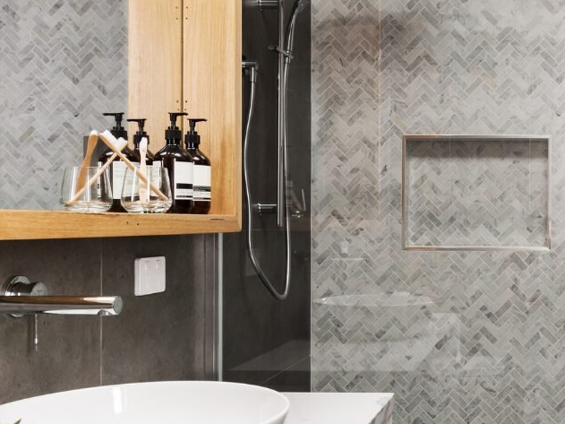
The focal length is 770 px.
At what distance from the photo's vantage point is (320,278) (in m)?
2.15

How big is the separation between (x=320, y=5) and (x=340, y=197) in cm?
53

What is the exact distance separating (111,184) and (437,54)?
1013 mm

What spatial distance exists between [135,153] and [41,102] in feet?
0.82

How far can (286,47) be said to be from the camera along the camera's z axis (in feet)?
7.15

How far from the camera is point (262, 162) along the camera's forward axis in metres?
2.10

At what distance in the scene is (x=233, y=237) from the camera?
2.23 meters

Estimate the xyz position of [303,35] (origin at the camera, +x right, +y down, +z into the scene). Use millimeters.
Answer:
(63, -486, 2172)

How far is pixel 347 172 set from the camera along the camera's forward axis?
2.12 meters

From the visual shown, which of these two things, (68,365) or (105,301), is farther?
(68,365)

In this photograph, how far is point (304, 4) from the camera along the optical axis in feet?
7.12

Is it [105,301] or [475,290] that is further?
[475,290]

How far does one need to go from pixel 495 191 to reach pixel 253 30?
30.6 inches

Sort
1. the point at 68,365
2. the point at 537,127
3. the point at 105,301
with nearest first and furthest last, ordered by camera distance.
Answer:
the point at 105,301
the point at 68,365
the point at 537,127

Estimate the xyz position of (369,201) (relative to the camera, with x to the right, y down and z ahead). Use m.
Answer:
(0.24, -0.03, 2.11)

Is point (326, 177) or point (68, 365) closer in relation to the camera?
point (68, 365)

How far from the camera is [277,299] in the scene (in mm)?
2205

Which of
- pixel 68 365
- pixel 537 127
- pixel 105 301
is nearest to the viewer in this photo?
pixel 105 301

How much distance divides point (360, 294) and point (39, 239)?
962 mm

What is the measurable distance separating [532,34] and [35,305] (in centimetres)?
147

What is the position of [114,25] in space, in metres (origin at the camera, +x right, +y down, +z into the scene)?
(-0.35, -0.39, 1.70)

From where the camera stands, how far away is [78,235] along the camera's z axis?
1.26 meters

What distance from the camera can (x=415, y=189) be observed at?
6.83 feet
